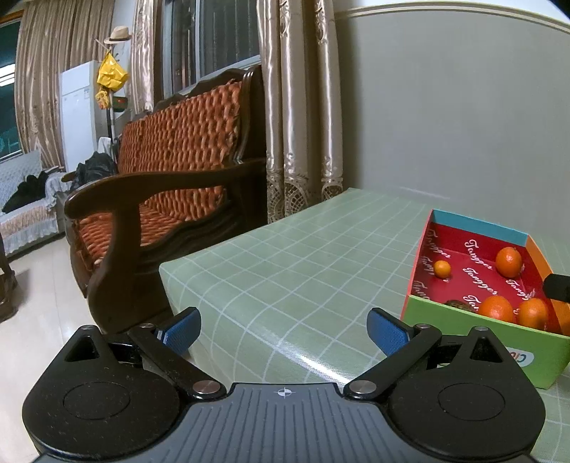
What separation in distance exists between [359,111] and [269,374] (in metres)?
0.698

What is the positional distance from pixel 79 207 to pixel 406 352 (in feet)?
1.847

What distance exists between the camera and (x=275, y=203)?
73.7 cm

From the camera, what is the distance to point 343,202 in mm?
572

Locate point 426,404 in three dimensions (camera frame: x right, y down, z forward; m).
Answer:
(0.034, 0.038, 0.049)

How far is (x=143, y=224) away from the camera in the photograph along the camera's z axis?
928 millimetres

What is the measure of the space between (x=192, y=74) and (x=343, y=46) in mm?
1064

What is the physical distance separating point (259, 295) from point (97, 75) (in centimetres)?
257.1

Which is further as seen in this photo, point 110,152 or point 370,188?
point 110,152

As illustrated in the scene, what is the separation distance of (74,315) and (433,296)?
4.533ft

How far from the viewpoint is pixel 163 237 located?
68.2cm

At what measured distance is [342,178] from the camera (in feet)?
2.354

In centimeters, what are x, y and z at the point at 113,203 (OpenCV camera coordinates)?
(-36.2, -9.1, 47.5)

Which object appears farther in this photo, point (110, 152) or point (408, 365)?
point (110, 152)

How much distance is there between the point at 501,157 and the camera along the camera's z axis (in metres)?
0.439

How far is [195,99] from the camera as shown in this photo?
92.0 centimetres

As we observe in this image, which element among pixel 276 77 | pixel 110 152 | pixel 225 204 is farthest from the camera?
pixel 110 152

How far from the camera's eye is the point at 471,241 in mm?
322

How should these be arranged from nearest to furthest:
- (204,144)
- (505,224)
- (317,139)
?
(505,224), (317,139), (204,144)

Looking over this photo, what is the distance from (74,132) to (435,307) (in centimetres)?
302.0

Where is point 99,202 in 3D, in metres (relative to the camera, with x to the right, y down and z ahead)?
(-0.379, -0.089, 0.446)

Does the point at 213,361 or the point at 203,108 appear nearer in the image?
the point at 213,361

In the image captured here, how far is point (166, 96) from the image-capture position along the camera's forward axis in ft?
4.985
